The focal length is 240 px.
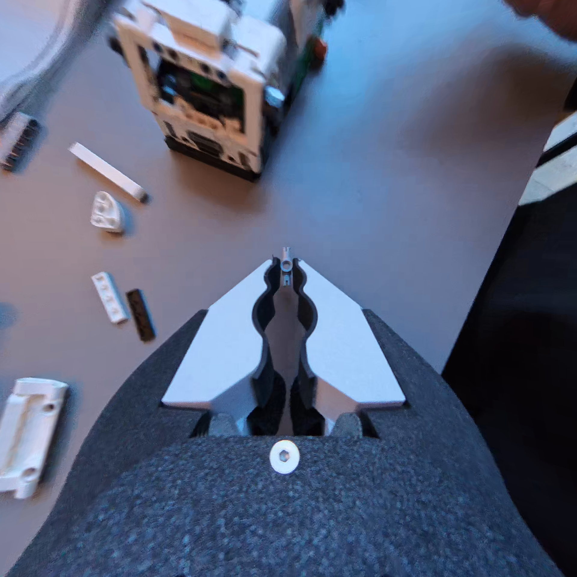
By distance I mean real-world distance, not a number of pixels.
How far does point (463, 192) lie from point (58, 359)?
0.30 metres

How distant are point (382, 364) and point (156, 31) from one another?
0.17 meters

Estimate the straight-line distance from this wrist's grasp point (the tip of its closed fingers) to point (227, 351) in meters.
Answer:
0.09

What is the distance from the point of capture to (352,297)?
0.17 metres

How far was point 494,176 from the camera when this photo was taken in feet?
0.61

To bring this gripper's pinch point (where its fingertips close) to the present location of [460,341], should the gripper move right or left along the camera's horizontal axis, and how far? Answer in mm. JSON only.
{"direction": "right", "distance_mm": 123}

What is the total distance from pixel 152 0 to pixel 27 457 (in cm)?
23.6

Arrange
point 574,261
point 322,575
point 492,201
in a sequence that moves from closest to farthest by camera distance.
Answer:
point 322,575, point 574,261, point 492,201

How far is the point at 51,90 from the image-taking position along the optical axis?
17.0 cm

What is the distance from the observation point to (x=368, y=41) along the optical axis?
196mm

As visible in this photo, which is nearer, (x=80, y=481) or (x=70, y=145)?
(x=80, y=481)

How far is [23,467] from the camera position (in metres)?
0.13

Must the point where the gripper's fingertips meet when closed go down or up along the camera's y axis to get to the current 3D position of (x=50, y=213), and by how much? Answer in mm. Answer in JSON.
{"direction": "up", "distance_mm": 35}

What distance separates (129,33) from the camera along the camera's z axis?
0.11m

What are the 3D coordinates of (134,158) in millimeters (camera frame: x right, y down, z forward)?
(-107, -90, 168)

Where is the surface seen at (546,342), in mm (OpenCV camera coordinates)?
(141, 30, 132)

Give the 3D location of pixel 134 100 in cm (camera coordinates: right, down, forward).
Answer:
(-11.1, -13.5, 17.4)

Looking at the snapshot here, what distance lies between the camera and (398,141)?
0.18 meters

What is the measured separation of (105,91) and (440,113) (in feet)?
0.82

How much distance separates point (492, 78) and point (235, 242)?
0.25m

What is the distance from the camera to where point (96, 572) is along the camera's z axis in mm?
37

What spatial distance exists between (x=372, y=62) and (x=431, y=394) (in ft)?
0.81

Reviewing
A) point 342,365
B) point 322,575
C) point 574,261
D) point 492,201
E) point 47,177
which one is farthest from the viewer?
point 492,201

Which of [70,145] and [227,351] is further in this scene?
[70,145]

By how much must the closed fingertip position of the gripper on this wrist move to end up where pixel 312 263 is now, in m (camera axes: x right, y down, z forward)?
(0.017, -0.003, 0.014)

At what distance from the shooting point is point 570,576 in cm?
11.1
